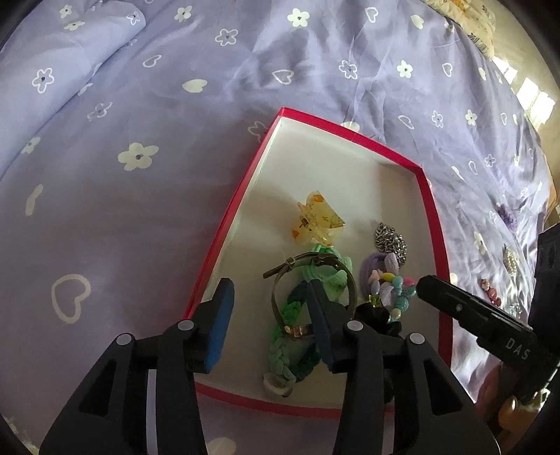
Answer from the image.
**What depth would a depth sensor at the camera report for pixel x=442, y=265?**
~16.6 centimetres

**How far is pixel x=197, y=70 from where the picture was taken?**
~26.4 centimetres

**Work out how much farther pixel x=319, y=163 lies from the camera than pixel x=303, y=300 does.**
~8.6 centimetres

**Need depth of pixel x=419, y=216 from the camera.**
~21.9 centimetres

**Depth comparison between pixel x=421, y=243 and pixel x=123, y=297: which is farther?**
Pixel x=421, y=243

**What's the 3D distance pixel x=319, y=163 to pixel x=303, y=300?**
~15.2 centimetres

